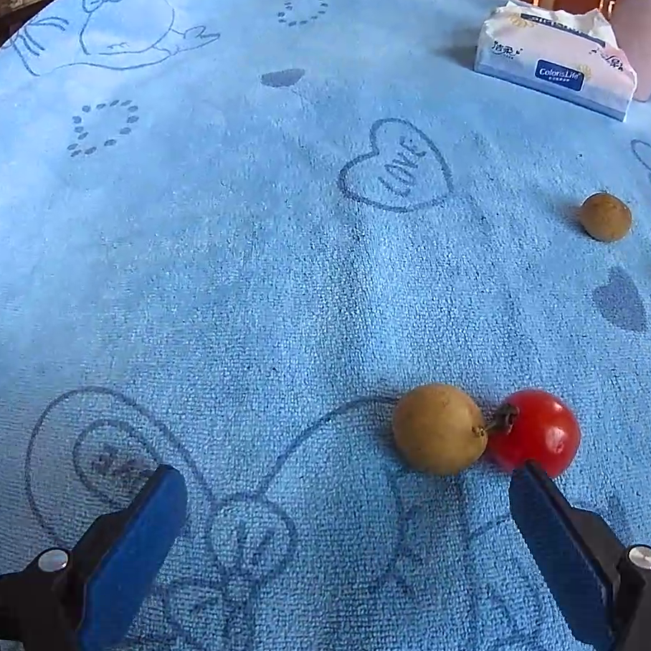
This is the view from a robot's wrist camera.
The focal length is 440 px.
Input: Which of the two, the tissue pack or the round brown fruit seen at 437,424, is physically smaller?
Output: The round brown fruit
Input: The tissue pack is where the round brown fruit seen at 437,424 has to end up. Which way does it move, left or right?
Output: Right
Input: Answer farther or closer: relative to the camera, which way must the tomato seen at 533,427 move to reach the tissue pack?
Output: Farther
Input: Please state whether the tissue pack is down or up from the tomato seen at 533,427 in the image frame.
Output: Up
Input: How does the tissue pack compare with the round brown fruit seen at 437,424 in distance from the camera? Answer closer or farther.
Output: Farther
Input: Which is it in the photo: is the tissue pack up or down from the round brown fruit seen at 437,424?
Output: Up
